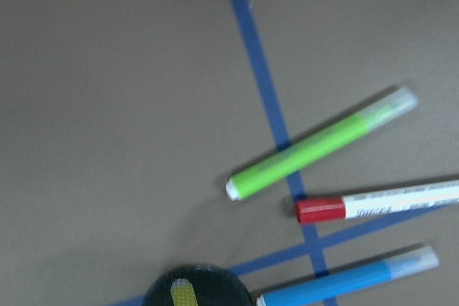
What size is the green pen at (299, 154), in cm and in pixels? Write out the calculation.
Actual size ≈ 13.5 cm
Endpoints: (226, 193), (414, 95)
Size in the image = √((414 - 226)² + (193 - 95)²) = 212 px
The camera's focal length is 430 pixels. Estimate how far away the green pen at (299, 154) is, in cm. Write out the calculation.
Depth = focal length × actual size / size in the image = 430 × 13.5 / 212 = 27.4 cm
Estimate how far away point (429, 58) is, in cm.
27.5
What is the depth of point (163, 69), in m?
0.266
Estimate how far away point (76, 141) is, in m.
0.275
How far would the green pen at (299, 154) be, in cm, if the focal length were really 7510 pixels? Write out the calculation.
Depth = focal length × actual size / size in the image = 7510 × 13.5 / 212 = 478.2 cm
